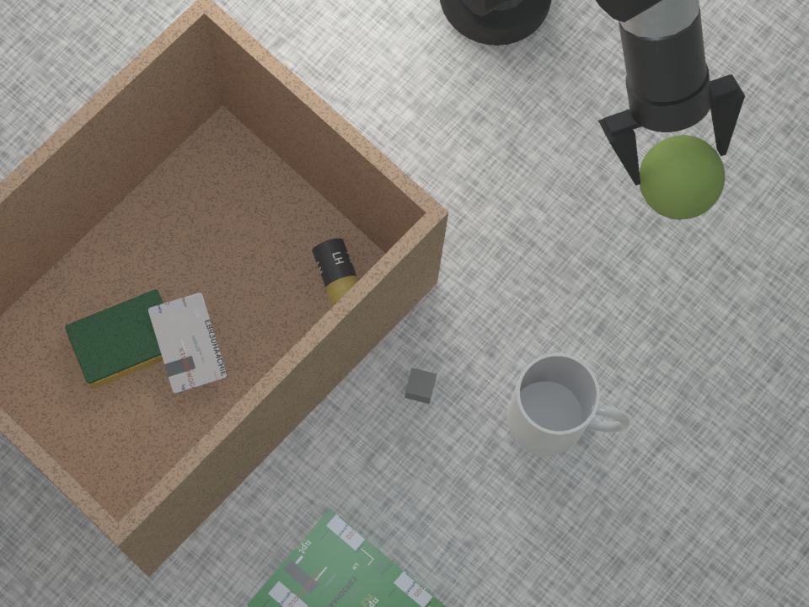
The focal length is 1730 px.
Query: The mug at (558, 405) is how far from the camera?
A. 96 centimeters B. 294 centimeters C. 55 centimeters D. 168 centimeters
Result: D.
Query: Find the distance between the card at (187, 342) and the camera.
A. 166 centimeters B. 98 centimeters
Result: A.
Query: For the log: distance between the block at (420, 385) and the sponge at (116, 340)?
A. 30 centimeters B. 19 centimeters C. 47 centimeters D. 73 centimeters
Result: A.
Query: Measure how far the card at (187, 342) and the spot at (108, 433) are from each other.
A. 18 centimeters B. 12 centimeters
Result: B.
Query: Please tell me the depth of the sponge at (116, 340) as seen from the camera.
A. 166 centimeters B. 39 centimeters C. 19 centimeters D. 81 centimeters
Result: A.
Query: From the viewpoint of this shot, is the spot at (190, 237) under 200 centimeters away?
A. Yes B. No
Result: A.
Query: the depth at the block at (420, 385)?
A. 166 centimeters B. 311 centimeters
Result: A.
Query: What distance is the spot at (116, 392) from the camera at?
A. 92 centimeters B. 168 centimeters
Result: B.
